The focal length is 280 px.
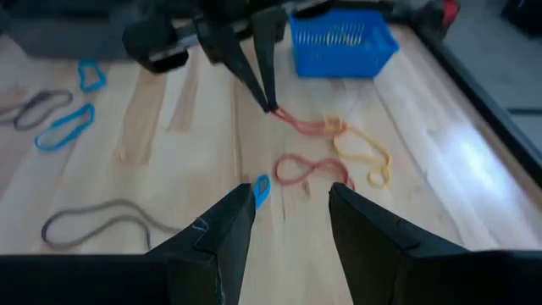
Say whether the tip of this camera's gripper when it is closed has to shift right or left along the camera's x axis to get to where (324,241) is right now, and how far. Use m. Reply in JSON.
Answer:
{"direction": "right", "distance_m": 0.042}

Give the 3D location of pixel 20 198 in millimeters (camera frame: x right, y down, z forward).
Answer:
(-246, 48, 269)

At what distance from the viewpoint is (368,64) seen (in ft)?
1.332

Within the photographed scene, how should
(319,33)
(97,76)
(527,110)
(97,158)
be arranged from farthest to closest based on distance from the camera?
1. (527,110)
2. (319,33)
3. (97,76)
4. (97,158)

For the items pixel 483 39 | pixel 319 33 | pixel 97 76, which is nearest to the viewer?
pixel 97 76

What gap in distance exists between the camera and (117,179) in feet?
0.954

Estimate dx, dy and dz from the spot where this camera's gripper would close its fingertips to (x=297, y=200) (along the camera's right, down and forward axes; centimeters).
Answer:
(1.9, 3.4, 18.0)

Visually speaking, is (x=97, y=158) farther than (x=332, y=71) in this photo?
No

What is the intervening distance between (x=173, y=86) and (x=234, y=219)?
1.175 feet

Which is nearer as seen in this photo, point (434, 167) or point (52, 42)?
point (434, 167)

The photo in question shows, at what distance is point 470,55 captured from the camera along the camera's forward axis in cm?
207.8

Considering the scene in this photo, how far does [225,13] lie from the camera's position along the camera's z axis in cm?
22.1

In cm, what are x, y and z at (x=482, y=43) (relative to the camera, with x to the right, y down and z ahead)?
(172.4, -86.3, 220.7)

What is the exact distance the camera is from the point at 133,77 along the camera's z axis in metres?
0.398

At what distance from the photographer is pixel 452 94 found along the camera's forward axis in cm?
42.2

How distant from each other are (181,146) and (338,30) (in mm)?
332

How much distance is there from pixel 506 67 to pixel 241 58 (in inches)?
100.85

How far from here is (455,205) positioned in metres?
0.298

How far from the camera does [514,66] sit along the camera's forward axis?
2.023 meters

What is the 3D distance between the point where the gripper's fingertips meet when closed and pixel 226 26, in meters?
0.165

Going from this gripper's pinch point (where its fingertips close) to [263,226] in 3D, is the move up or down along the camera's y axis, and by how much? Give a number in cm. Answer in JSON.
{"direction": "down", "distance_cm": 5.6}

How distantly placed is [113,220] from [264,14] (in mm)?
231

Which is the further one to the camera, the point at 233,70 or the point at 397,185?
the point at 397,185

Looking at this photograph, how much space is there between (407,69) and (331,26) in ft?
0.481

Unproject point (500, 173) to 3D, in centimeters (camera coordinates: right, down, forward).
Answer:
(28.1, 2.8, 33.0)

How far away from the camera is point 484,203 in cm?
30.1

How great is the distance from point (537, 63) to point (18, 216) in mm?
2977
